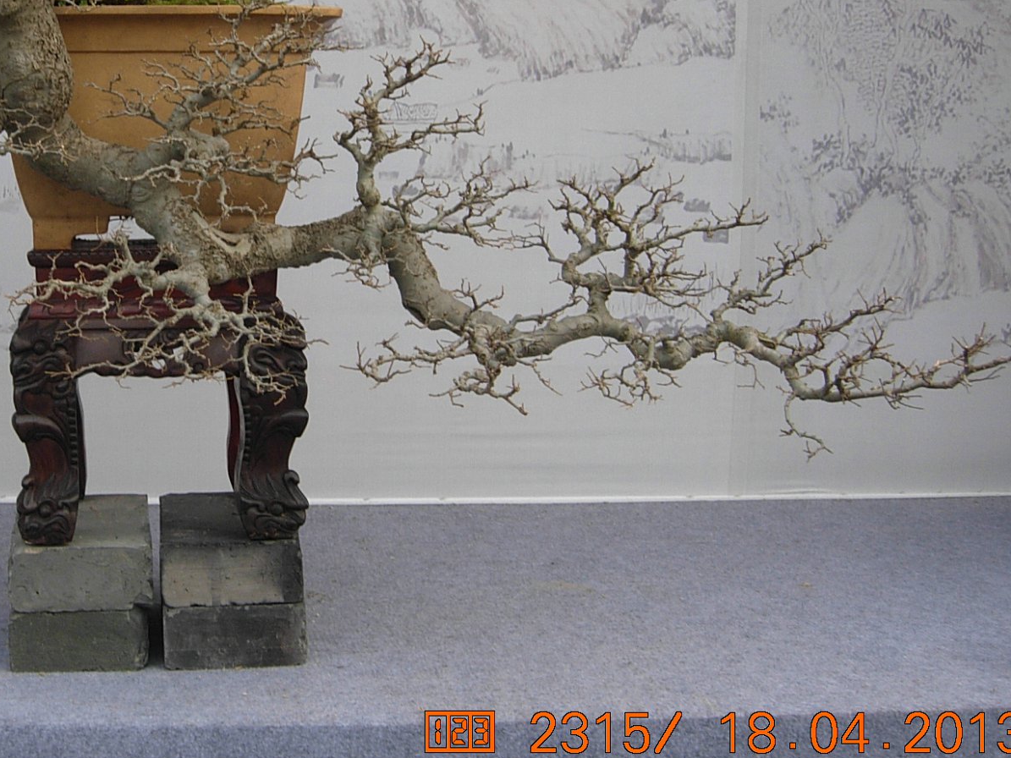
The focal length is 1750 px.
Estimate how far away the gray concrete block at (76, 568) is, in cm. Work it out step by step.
Edges: (9, 553), (152, 553)
True span ≈ 13.4 cm
Span in the image = 152 - 9 = 143 px
Distance from the camera = focal length · true span / span in the image = 1750 · 13.4 / 143 = 164.0 cm
